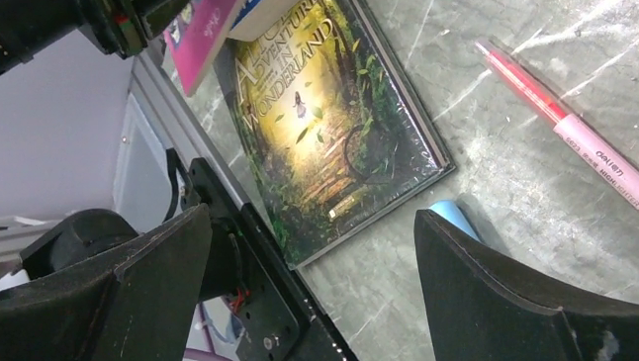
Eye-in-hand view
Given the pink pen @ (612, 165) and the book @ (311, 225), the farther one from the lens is the book.
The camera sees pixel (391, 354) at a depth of 0.267 m.
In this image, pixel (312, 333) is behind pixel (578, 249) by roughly 0.143 m.
